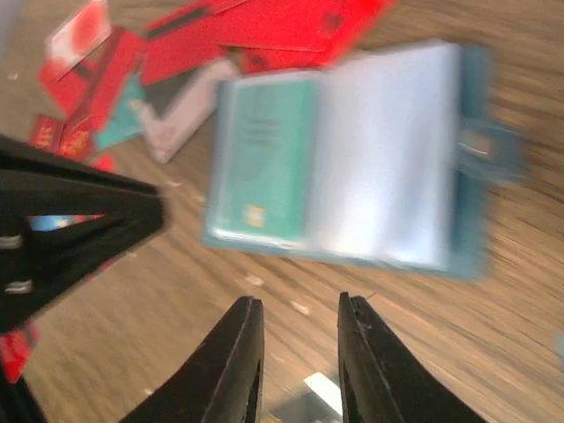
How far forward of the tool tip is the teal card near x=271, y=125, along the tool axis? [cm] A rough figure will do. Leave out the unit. 14
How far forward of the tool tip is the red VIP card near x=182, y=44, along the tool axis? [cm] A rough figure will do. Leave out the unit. 23
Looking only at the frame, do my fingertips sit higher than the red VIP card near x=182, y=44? no
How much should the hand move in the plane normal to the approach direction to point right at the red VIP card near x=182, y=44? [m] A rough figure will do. left by 0.09 / up by 0.03
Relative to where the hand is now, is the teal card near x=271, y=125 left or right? left
